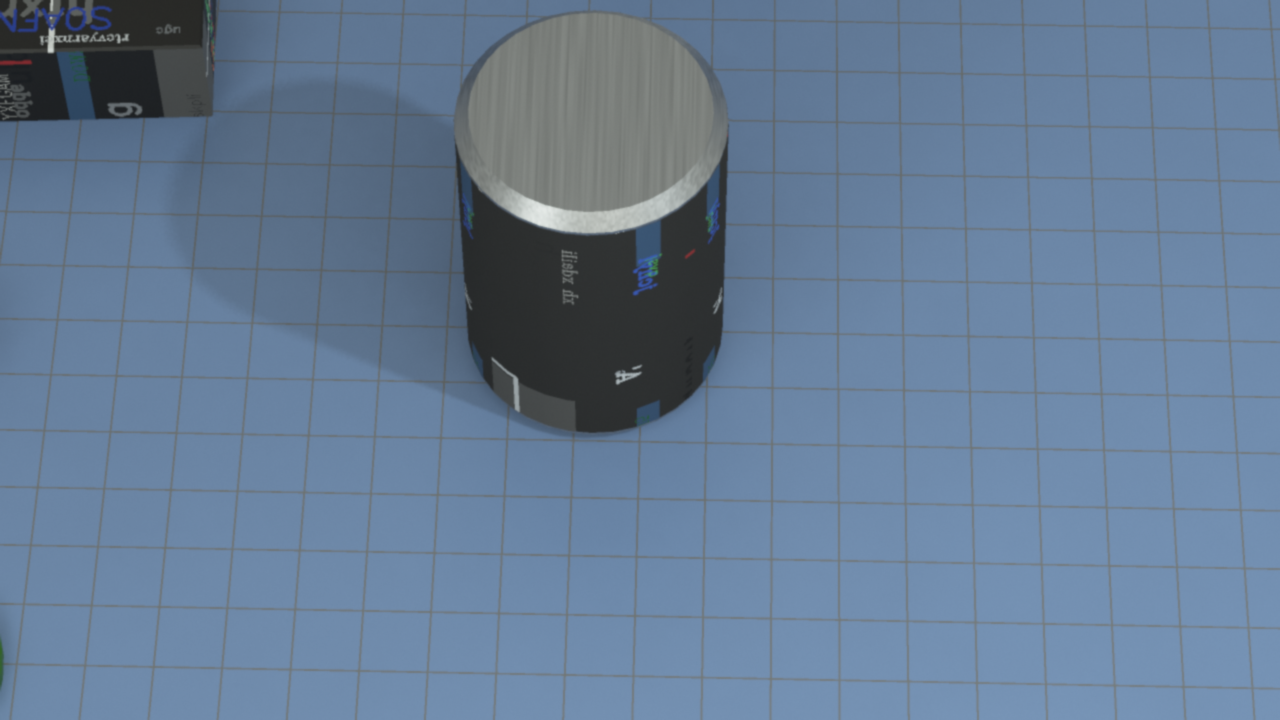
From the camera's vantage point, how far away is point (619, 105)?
3.605 feet

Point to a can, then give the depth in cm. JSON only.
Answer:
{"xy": [593, 219], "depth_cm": 108.1}

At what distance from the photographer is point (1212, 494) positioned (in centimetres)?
116.1

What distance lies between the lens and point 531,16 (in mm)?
1253

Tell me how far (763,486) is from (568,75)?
0.454 feet

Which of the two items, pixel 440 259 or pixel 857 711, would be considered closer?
pixel 857 711

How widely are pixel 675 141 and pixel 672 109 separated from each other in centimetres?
1.1

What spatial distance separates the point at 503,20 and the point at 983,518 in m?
0.225

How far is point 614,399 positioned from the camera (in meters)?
1.152

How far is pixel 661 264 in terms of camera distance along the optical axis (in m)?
1.103

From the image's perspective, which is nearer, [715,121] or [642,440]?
[715,121]

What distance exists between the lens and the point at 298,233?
3.969 ft

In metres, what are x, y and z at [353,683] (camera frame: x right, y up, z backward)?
(-0.079, -0.089, -1.129)

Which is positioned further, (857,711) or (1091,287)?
(1091,287)

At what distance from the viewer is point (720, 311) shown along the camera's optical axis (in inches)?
45.87

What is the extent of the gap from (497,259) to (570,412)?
0.219ft

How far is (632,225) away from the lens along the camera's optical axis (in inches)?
42.60

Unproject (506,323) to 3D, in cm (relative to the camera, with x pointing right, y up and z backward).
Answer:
(-3.7, 1.0, -113.4)
